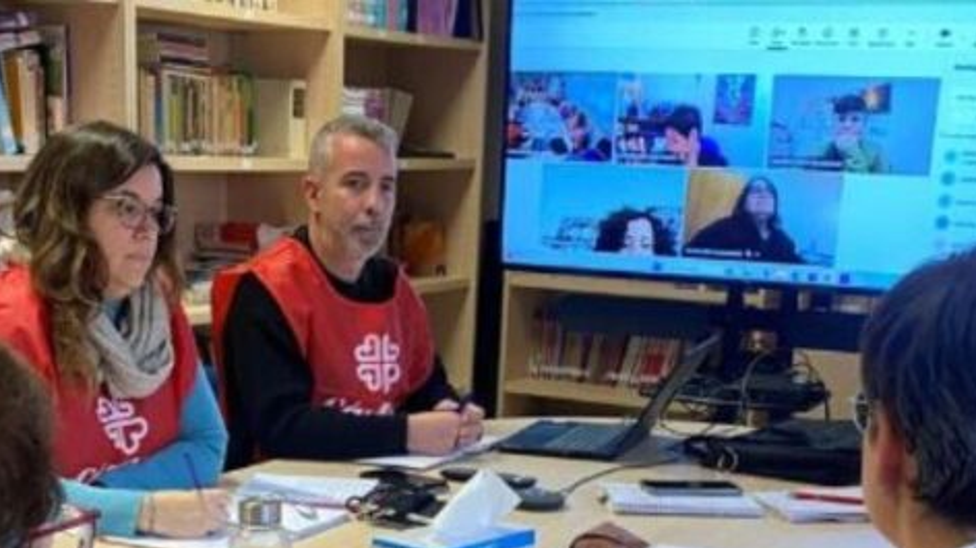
1. How long is the laptop on table seen at (611, 431) in actual size?
Around 0.37 m.
2. Guess how far the laptop on table seen at (611, 431) is from the lens.
Around 3.50 m.
